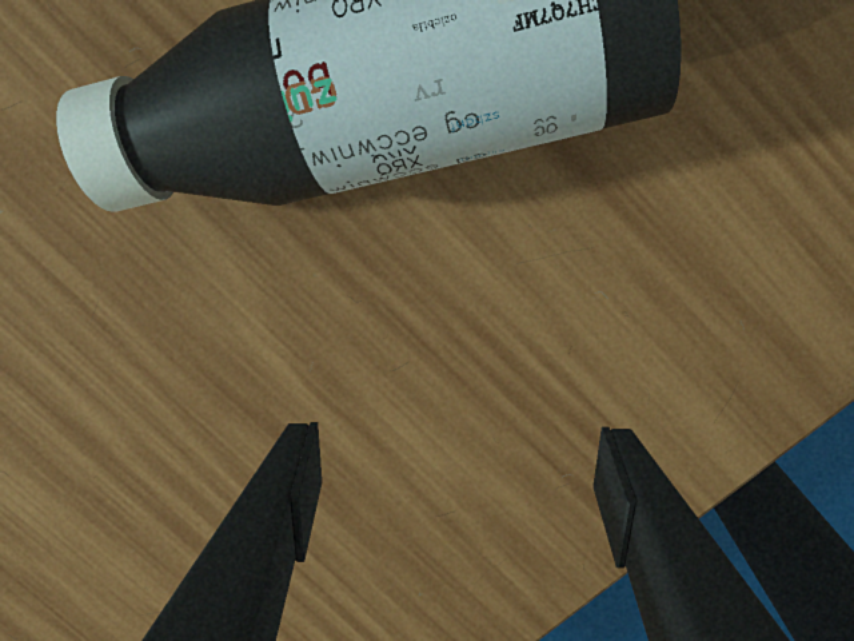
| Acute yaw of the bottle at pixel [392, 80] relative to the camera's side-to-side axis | 13 deg |
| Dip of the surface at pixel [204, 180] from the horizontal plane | 49 deg |
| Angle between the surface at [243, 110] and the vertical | 86 deg |
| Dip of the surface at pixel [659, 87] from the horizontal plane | 47 deg |
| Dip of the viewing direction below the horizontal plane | 74 deg |
